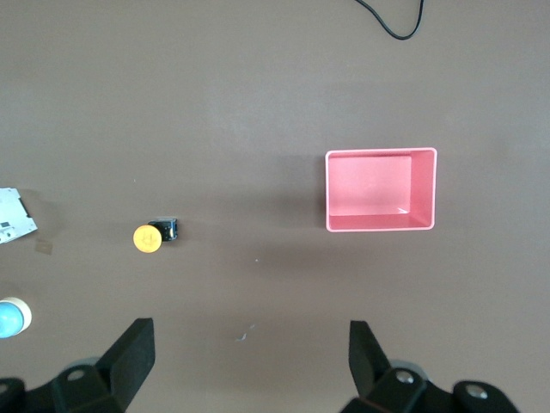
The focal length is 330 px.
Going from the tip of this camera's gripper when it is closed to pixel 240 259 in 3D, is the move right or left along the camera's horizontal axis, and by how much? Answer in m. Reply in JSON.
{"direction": "left", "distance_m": 0.049}

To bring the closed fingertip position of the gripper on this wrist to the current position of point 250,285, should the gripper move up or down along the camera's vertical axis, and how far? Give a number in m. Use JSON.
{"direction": "down", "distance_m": 0.066}

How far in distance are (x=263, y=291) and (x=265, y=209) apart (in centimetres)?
13.5

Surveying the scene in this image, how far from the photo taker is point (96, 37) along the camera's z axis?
49.0 cm

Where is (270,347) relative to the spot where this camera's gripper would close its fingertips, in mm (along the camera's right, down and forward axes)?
(-1, 174, 394)

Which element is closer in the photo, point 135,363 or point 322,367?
point 135,363

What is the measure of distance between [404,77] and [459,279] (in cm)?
32.5

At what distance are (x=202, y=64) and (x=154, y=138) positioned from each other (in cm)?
13.3

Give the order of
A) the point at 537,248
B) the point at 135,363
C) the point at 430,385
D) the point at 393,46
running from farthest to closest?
the point at 537,248, the point at 393,46, the point at 135,363, the point at 430,385

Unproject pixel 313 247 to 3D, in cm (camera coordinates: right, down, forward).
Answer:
(5.7, 6.3, 52.9)

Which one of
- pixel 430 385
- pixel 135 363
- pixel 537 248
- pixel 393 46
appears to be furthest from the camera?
pixel 537 248

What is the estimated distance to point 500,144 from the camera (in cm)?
49.2

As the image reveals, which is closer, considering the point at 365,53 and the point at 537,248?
the point at 365,53

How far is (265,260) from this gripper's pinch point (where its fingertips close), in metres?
0.372

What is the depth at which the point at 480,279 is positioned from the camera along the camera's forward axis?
52.6cm

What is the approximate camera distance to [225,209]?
1.721 feet

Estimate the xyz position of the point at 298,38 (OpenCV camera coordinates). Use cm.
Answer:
(3.1, -24.6, 48.0)

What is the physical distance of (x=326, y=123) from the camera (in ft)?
1.633

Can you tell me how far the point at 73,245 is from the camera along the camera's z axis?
54.4 centimetres

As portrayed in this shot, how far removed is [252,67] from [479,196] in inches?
15.59

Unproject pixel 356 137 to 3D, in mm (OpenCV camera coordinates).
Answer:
(119, -106, 499)

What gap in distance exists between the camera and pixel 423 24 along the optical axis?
470mm

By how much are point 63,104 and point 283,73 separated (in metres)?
0.342

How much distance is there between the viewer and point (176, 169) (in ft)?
1.699

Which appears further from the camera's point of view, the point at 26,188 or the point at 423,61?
the point at 26,188

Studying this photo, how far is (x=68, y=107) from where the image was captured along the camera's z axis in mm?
509

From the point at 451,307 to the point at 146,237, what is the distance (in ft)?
1.586
